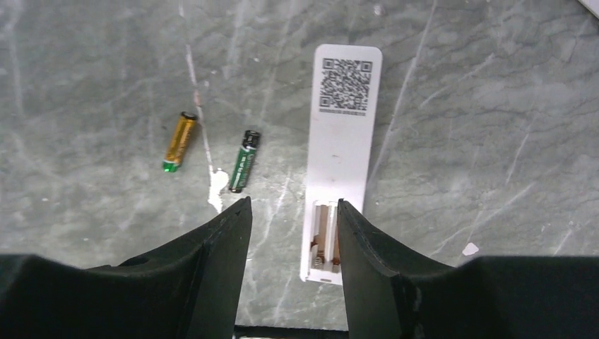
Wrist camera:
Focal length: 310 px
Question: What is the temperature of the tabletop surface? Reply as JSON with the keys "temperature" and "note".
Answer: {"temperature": null, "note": "I can't tell the temperature of the surface from a photo."}

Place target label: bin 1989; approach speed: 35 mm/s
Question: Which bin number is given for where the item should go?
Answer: Bin 1989

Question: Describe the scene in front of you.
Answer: A long white device with a printed code at one end and an open compartment at the other lies on a grey, marbled surface. Two small batteries lie to the left of it. Two dark gripper fingers reach in from the bottom of the view.

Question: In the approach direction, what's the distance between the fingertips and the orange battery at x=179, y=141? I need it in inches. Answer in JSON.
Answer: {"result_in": 2.4}

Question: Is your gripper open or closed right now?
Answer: Your gripper is open.

